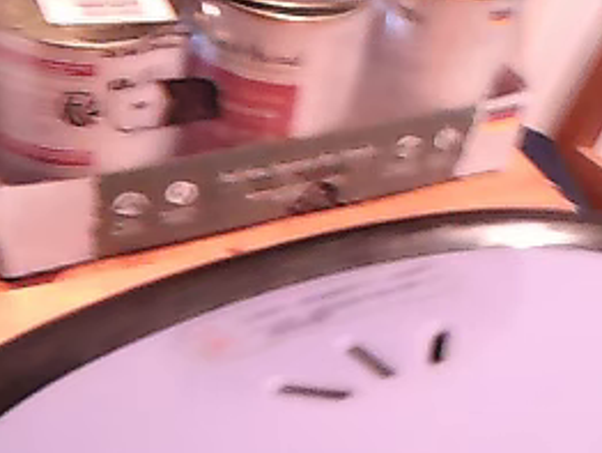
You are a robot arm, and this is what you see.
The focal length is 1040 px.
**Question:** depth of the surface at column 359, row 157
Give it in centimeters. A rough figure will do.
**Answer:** I'd estimate 55 cm.

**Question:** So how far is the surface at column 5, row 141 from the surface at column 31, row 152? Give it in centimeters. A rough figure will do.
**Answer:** roughly 1 cm

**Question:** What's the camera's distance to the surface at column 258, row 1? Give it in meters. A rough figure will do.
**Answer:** Roughly 0.48 m from the viewpoint.

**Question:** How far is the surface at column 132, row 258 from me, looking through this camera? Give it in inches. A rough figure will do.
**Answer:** Close to 20 in.

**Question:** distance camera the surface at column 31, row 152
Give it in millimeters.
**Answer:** Roughly 451 mm from the viewpoint.

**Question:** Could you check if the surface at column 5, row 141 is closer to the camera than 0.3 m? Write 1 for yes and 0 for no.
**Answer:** 0

